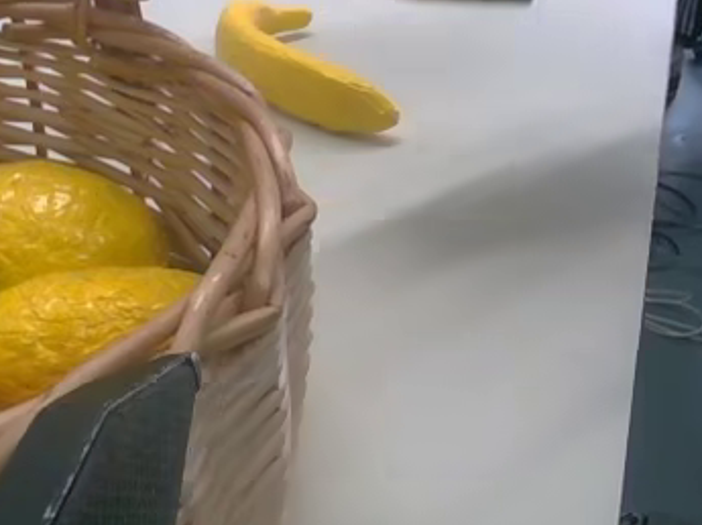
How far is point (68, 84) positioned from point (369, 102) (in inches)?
7.05

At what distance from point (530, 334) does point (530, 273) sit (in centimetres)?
3.7

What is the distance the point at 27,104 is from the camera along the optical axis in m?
0.255

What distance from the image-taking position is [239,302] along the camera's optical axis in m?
0.135

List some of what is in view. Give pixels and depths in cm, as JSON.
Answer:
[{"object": "round tan wicker basket", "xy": [206, 131], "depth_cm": 22.6}]

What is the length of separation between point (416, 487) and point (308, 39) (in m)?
0.328

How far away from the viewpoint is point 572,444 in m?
0.257

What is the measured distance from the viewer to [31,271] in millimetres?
216

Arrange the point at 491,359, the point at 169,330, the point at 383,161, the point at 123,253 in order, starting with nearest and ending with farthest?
the point at 169,330 < the point at 123,253 < the point at 491,359 < the point at 383,161

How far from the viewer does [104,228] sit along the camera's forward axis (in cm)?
22.9

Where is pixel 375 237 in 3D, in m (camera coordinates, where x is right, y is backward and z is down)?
(0.010, -0.337, -0.010)

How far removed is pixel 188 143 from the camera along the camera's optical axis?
0.771 feet

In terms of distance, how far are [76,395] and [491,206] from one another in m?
0.296

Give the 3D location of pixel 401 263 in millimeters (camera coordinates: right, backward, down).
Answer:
(21, -324, 1)

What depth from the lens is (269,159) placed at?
0.165 m

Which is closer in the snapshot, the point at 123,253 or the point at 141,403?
the point at 141,403

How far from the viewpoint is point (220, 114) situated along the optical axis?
211 mm

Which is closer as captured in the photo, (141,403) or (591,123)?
(141,403)
